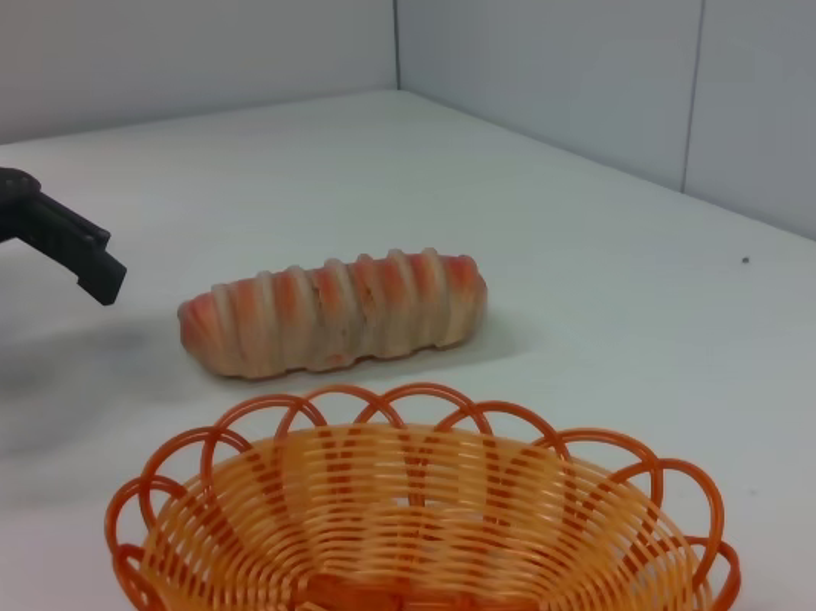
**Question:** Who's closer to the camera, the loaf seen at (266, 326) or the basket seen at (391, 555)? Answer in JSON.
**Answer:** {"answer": "basket"}

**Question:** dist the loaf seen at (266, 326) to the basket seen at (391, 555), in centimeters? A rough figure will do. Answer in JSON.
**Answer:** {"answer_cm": 15}

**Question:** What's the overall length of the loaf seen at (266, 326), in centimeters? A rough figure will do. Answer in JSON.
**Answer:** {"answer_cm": 14}

